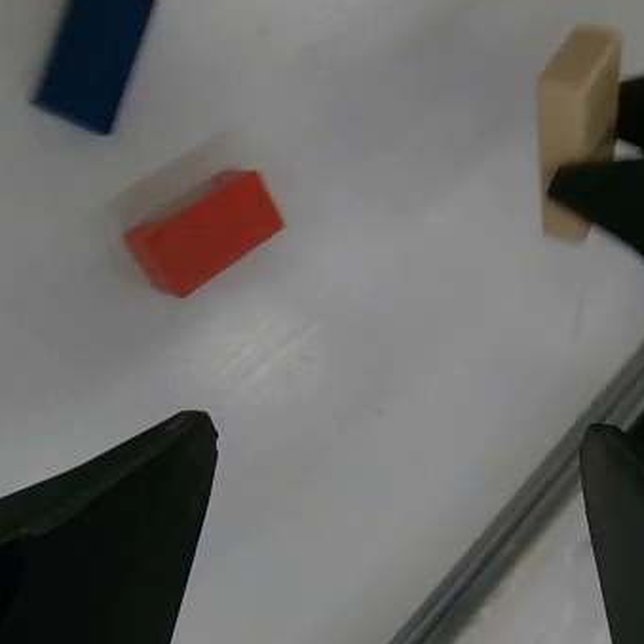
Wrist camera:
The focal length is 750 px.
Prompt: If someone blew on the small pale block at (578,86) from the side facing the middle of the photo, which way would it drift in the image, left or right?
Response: right

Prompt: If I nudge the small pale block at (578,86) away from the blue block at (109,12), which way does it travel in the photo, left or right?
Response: right

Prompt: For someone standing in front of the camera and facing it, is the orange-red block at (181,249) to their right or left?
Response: right

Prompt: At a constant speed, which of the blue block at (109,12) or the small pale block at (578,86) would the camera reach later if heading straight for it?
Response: the blue block

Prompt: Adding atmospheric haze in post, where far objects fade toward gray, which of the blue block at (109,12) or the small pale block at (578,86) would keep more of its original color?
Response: the small pale block

